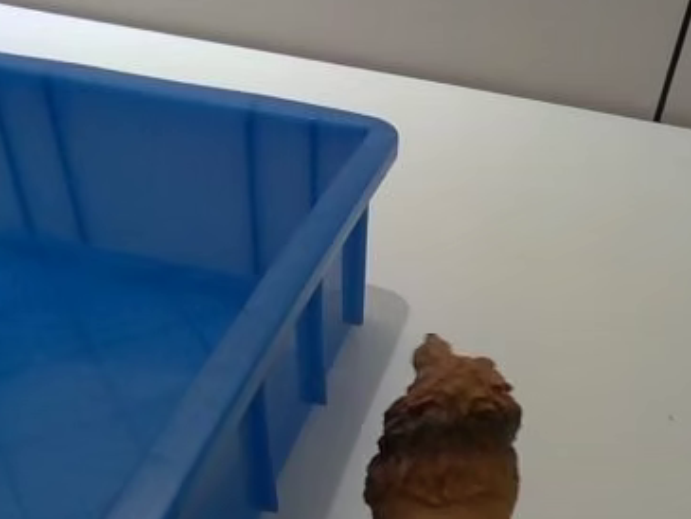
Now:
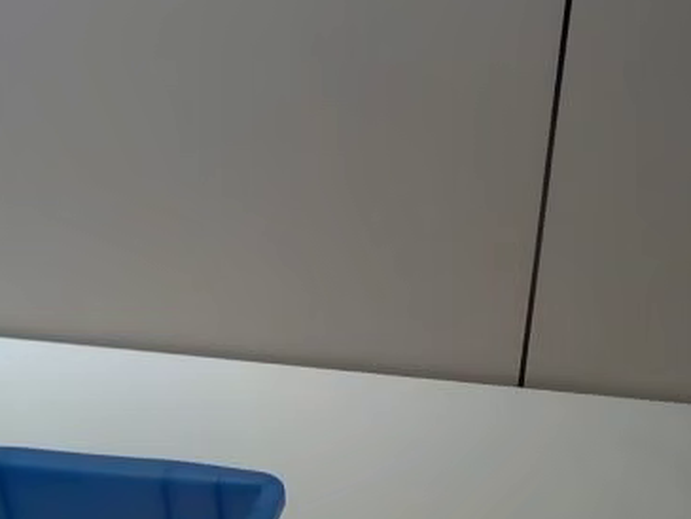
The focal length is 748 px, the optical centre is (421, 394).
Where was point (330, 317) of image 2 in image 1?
[438, 14]
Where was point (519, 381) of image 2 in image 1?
[656, 116]
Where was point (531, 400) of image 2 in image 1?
[672, 138]
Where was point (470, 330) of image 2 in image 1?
[606, 44]
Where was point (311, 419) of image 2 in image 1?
[409, 127]
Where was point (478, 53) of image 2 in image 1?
out of view
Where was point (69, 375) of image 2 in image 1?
[132, 57]
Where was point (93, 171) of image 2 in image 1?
out of view
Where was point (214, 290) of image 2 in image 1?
out of view
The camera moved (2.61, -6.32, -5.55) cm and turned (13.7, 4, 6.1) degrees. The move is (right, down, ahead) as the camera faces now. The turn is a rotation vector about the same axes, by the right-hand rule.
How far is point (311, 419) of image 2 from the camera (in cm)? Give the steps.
Same point in image 1: (409, 127)
Lens distortion: small
With the camera's turn undone = (409, 127) rotated by (-13.7, -4, -6.1) degrees = (341, 320)
Shift in y = 320 - 419 = -99 px
Pixels from centre = 320 - 394 = -74 px
Depth = (focal length · move down - pixels from centre · move ahead) / shift = (748 · (-6.32) - (-74) · (-5.55)) / (-99) = (-4727.36 - 410.7) / (-99) = -5138.06 / (-99) = 51.9 cm
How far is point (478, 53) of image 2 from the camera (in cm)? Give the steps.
Same point in image 1: out of view, so can't triangulate
Estimated depth ≈ 47.5 cm
